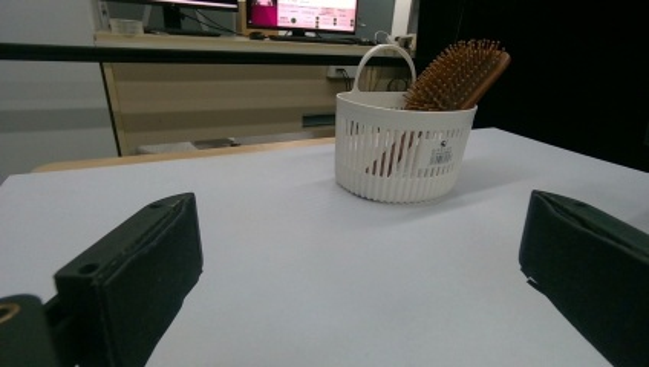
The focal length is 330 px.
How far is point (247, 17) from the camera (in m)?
1.66
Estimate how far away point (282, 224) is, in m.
0.31
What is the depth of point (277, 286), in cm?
23.2
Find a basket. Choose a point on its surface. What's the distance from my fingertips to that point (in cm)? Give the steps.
Where the fingertips would meet: pixel (353, 205), depth ≈ 11.4 cm
Basket: pixel (400, 146), depth ≈ 32.6 cm
Ahead = object depth − fingertip depth = 32.6 − 11.4 = 21.2 cm
Right of the fingertips ≈ 6.4 cm
Down from the fingertips ≈ -4.4 cm
Total distance = √(ahead² + right² + down²) = √(21.2² + 6.4² + (-4.4)²) = 22.6 cm
